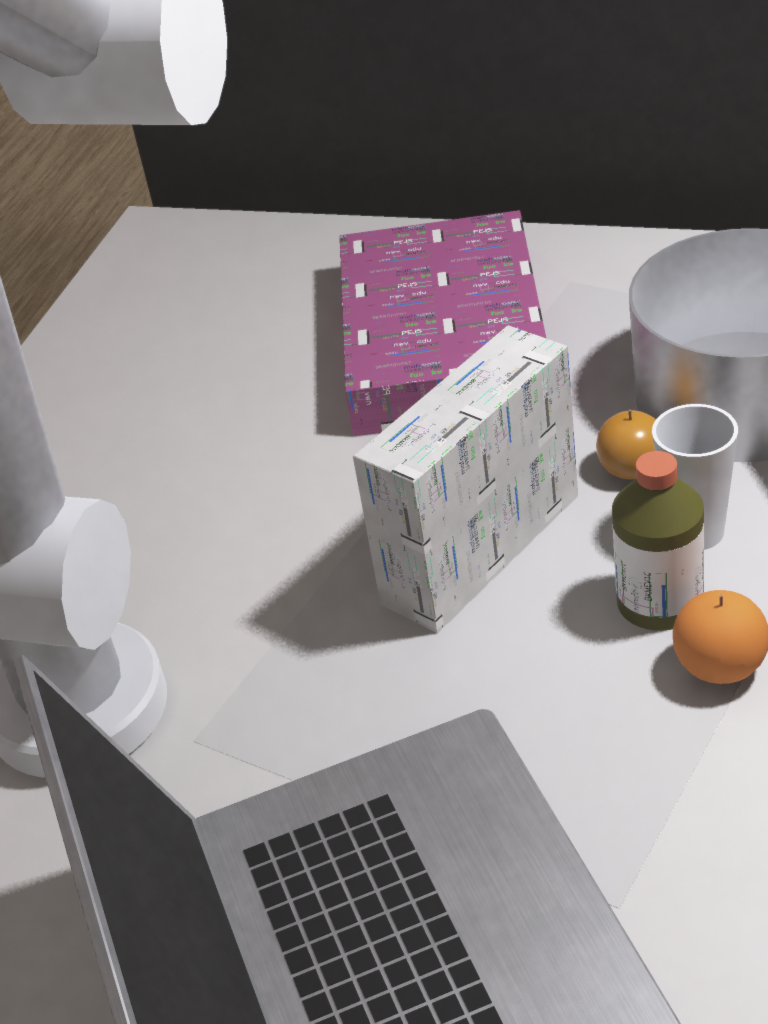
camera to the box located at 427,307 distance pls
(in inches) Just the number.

60.6

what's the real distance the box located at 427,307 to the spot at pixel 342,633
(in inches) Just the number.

15.4

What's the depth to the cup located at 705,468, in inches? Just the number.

49.0

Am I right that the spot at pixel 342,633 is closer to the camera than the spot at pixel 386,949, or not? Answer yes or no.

No.

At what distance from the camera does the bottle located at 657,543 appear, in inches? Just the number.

46.9

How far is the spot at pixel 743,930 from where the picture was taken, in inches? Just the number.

41.0

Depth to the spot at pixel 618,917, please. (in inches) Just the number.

41.7

